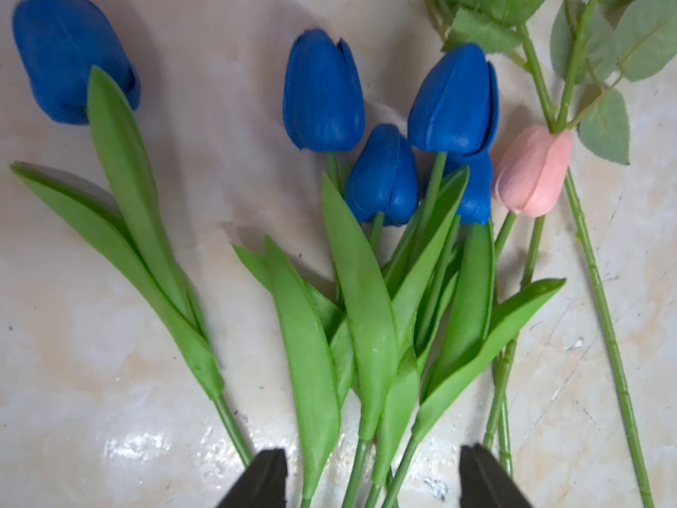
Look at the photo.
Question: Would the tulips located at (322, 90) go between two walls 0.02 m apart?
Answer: Nope

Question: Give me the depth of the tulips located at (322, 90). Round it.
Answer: 0.15 m

